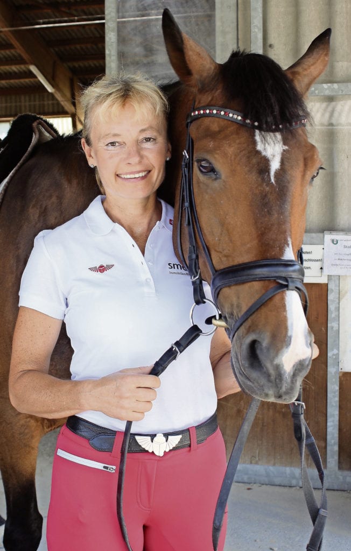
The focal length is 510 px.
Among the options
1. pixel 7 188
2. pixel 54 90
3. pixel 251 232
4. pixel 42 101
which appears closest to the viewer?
pixel 251 232

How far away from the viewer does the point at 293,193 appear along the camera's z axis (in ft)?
3.83

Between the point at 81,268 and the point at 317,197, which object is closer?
the point at 81,268

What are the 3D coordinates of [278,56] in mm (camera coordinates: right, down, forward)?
(641, -1361, 3145)

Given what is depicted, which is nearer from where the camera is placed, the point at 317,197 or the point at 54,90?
the point at 317,197

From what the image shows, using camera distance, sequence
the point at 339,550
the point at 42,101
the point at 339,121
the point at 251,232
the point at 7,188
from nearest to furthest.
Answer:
the point at 251,232 → the point at 7,188 → the point at 339,550 → the point at 339,121 → the point at 42,101

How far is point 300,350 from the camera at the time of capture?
3.30 ft

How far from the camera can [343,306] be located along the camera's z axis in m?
3.15

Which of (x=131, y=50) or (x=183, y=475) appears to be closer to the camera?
(x=183, y=475)

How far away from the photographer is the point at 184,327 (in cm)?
130

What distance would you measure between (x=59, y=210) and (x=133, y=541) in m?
1.20

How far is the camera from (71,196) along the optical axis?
1910 millimetres

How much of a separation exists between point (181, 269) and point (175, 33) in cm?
63

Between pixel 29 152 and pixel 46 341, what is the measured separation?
3.91ft

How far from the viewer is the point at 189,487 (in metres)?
1.21

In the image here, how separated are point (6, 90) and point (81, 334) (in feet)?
42.9

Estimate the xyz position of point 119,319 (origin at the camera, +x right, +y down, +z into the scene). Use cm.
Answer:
(-14, 11, 123)

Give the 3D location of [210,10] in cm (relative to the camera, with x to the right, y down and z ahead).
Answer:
(22, -166, 317)

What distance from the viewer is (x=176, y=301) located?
1311 millimetres

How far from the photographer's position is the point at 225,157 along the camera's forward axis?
3.97 ft

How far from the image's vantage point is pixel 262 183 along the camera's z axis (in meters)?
1.14

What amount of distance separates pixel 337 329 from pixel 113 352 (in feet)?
7.30

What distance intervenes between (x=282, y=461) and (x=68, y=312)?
96.9 inches
